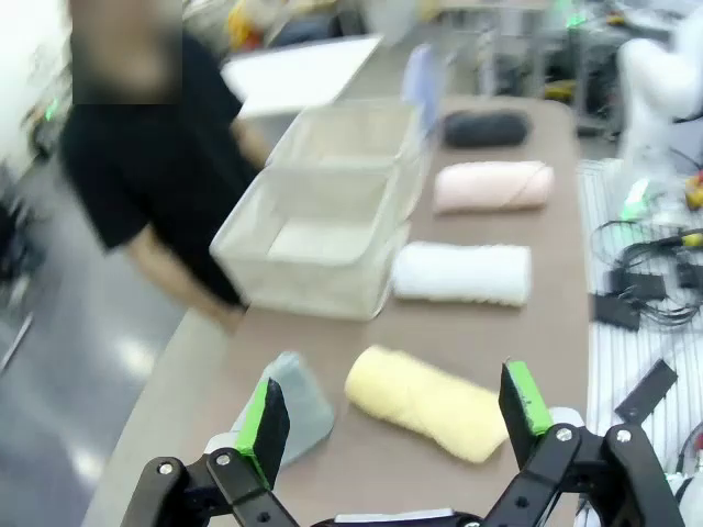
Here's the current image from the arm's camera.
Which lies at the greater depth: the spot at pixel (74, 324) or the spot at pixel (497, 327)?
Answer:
Looks like the spot at pixel (74, 324).
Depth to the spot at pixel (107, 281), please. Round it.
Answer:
Close to 2.3 m.
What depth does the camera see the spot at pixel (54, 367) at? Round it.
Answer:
About 2.0 m from the camera.
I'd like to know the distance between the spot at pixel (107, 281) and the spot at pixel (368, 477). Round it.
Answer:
Looks like 2.5 m.
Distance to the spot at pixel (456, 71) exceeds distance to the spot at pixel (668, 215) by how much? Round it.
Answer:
Roughly 2.2 m.
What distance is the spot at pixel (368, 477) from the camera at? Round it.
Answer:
It's 0.5 m away.
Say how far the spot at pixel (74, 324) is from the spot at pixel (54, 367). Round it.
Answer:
That's roughly 0.3 m.
